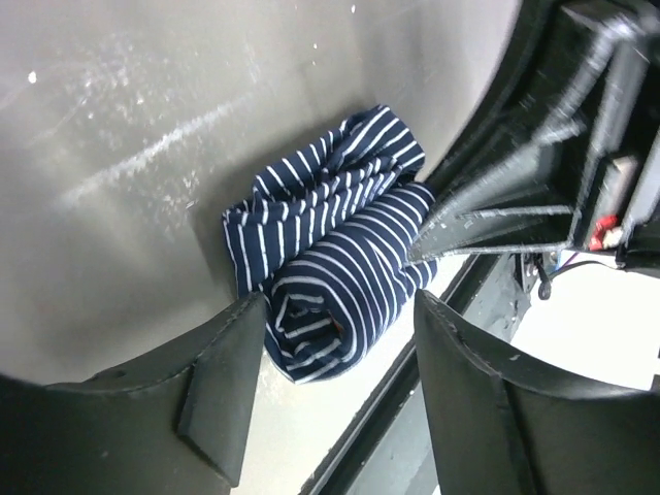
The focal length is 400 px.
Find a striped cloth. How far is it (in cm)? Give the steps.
Position in the image: (324, 232)
Endpoints: (288, 157), (389, 323)
Apparent size = sqrt((389 - 288)^2 + (323 - 157)^2) = 194 px
Actual size ≈ 7.9 cm
Depth = focal length * actual size / apparent size = 400 * 7.9 / 194 = 16.3 cm
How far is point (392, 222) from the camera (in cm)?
17.5
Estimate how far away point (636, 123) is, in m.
0.15
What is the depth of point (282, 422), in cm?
19.1
